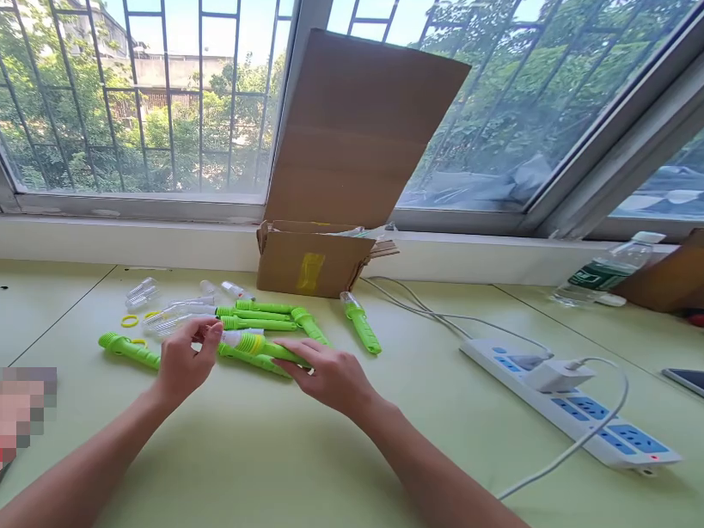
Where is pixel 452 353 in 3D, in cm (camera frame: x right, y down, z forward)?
(16.1, 20.9, 59.4)

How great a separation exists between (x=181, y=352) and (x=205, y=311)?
0.205m

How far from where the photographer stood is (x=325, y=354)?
1.068 feet

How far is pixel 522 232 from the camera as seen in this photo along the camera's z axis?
1.004 m

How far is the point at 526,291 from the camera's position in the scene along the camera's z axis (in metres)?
0.958

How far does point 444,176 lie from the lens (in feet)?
3.705

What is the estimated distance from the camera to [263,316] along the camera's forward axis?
1.584ft

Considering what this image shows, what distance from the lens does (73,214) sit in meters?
0.470

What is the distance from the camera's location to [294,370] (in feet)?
1.088

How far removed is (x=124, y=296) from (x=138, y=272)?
13.0 cm

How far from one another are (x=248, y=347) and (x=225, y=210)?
0.482 metres

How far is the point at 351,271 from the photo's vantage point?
0.619m

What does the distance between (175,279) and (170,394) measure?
1.204 ft

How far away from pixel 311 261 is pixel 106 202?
0.541 meters

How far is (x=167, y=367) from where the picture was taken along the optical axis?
9.40 inches

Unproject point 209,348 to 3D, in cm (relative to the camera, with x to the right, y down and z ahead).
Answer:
(-15.3, 13.1, 27.5)

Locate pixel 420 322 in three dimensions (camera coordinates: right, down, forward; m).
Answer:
(0.125, 0.156, 0.652)
